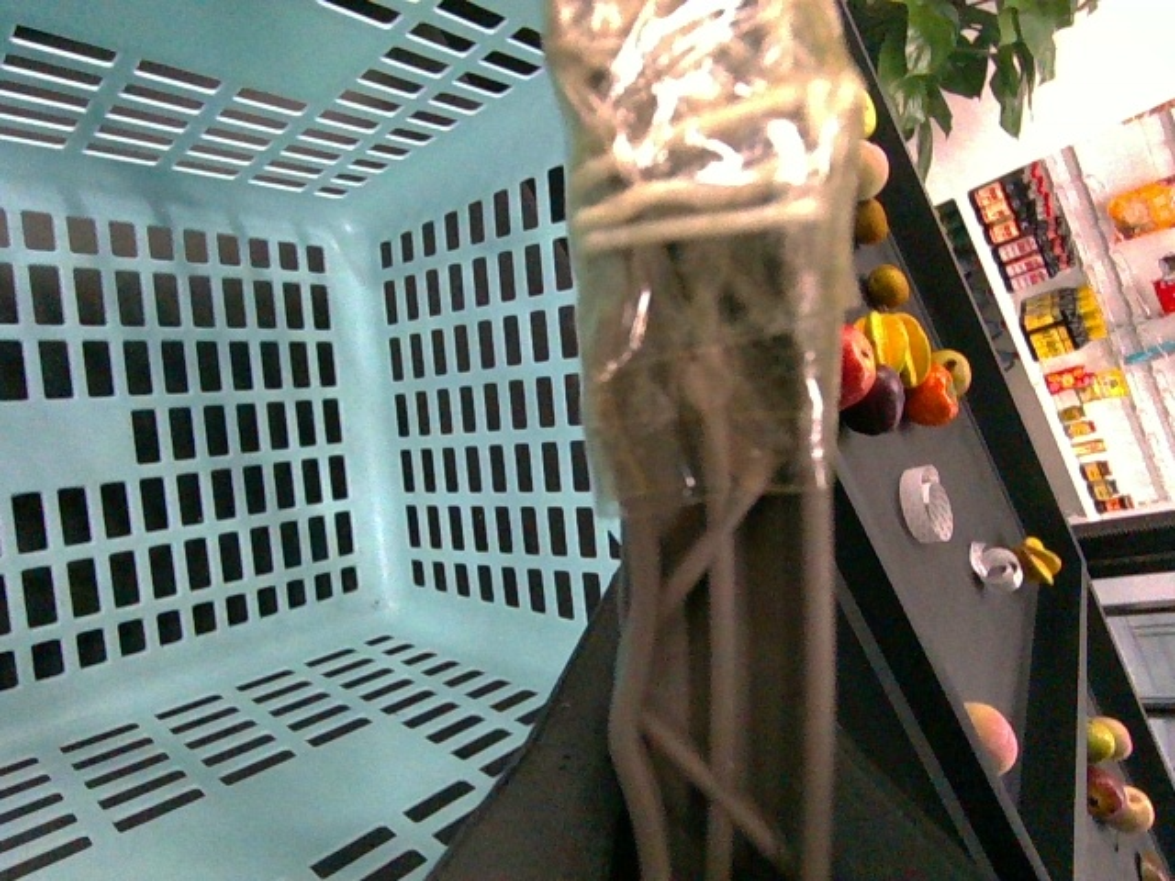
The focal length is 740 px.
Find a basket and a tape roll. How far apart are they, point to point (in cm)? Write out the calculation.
Basket: pixel (307, 549), depth ≈ 33.7 cm
Tape roll: pixel (928, 514), depth ≈ 98.0 cm
Difference in the image plane ≈ 57.8 cm
Depth difference = 98.0 − 33.7 = 64.3 cm
Distance = √(difference in the image plane² + depth difference²) = √(57.8² + 64.3²) = 86.5 cm
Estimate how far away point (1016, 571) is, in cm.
110.9
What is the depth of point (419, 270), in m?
0.330
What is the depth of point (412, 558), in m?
0.353
